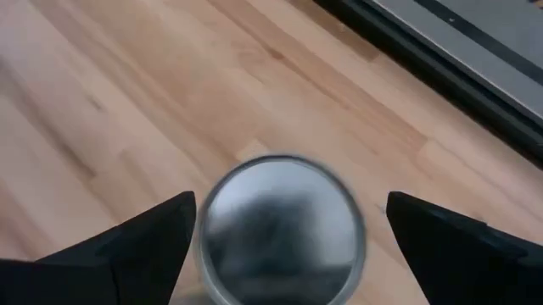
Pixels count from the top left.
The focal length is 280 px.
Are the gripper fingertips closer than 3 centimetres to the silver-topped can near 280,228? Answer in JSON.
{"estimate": true}
